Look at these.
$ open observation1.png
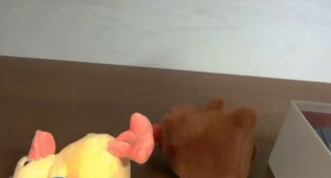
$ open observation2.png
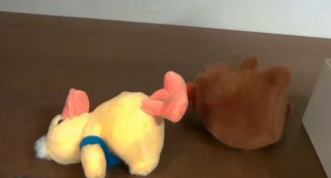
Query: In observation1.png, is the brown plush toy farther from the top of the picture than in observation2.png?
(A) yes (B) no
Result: A
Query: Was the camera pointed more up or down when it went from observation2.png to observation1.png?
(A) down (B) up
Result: B
